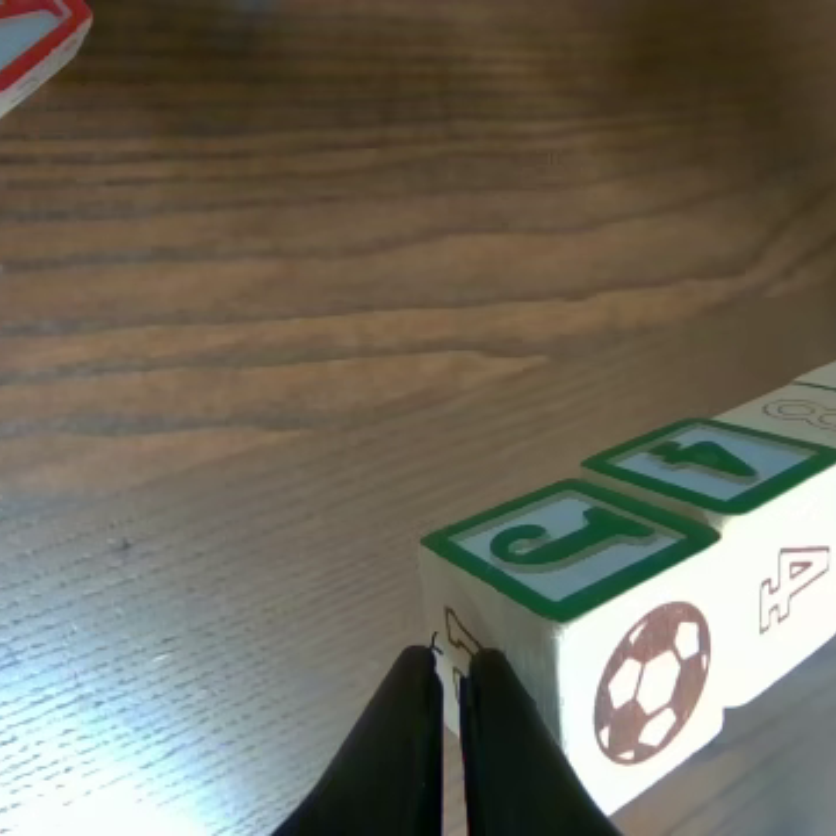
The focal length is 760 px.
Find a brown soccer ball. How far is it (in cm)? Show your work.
Pixel: (651, 683)
Edge pixels: (613, 761), (691, 605)
Apparent size = sqrt((691 - 613)^2 + (761 - 605)^2) = 174 px
Actual size: about 2.1 cm
Distance from the camera = focal length * actual size / apparent size = 760 * 2.1 / 174 = 9.2 cm
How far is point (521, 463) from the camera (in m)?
0.289
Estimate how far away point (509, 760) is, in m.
0.065
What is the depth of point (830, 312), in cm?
40.0
